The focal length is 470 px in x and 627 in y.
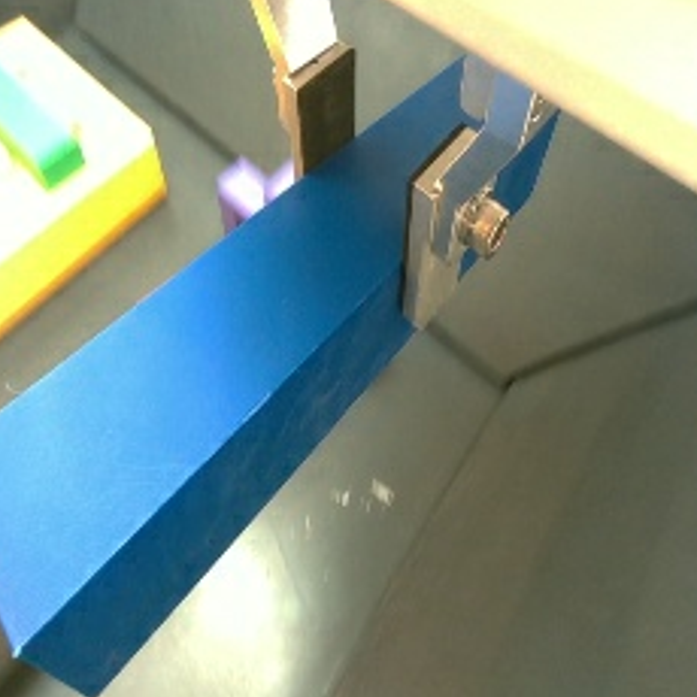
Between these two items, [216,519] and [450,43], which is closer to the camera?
[216,519]

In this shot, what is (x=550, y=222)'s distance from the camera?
14.45 inches

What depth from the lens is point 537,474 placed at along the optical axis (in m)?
0.314

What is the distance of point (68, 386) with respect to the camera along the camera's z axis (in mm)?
97

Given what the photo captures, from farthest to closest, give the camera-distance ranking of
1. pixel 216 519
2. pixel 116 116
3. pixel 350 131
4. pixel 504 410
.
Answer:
pixel 116 116 → pixel 504 410 → pixel 350 131 → pixel 216 519

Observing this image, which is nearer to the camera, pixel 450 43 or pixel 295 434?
pixel 295 434

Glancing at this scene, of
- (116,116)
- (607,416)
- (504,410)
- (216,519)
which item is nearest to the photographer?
(216,519)

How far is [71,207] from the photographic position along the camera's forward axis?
405 millimetres

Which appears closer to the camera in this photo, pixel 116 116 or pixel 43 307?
pixel 43 307

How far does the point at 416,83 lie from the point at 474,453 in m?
0.240

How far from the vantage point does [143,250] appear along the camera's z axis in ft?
1.488

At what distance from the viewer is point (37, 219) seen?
39.2 cm

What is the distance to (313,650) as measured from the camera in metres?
0.309

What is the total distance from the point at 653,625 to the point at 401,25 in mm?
373

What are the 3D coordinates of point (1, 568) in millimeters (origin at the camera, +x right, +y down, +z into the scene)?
(-59, 28, 79)

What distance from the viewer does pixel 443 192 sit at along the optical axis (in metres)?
0.105

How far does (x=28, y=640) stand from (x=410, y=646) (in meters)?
0.244

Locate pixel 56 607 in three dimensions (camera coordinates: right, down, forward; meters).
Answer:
(-0.048, 0.032, 0.077)

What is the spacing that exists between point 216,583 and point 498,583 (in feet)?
0.609

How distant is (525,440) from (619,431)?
0.204 ft

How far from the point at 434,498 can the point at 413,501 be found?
17 millimetres

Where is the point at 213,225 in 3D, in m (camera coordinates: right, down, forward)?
(-0.135, -0.092, 0.471)

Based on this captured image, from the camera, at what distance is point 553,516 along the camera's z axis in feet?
0.938
